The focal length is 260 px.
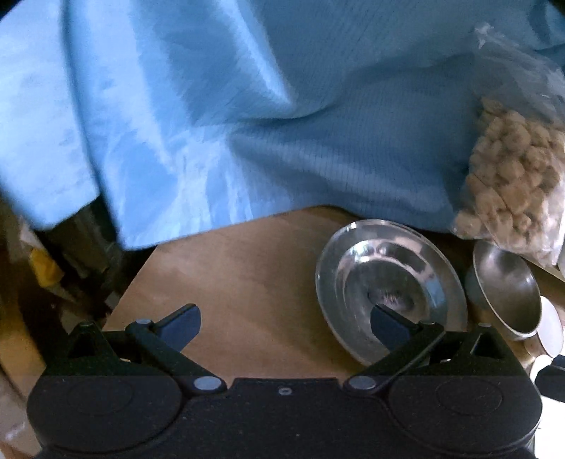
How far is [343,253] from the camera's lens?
22.9 centimetres

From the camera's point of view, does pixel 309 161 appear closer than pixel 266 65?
No

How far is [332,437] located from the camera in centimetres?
4.0

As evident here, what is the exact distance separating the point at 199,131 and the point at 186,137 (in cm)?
1.5

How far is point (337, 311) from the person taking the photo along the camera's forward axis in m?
0.19

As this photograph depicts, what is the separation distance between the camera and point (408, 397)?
4.8 cm

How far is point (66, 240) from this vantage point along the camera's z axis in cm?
23.5

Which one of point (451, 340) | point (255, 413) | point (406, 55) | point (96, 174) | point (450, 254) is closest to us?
point (255, 413)

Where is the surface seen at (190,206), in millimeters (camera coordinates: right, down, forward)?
(-90, -34, 238)

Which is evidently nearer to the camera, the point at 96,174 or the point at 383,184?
the point at 96,174

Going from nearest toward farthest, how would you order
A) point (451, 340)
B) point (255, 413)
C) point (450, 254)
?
point (255, 413) → point (451, 340) → point (450, 254)

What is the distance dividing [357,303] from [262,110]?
196mm

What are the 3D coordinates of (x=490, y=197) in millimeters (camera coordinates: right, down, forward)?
(178, -39, 176)

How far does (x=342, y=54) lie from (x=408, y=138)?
0.12 m

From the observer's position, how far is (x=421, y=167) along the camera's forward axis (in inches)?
9.41

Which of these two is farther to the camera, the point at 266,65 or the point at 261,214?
the point at 261,214

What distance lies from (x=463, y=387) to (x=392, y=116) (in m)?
0.27

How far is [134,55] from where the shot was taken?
11.7cm

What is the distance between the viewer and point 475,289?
19.8 cm

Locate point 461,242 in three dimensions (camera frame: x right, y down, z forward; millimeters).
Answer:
(228, 0, 287)

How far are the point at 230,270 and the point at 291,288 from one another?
0.05 meters

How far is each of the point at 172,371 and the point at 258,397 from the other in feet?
0.09

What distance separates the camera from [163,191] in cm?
21.1
